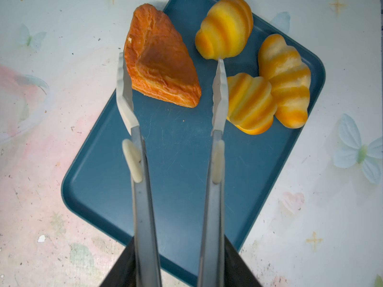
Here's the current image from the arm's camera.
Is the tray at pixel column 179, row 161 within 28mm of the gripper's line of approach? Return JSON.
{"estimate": false}
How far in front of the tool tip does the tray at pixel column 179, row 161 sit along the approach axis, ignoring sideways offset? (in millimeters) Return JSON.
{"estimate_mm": 151}
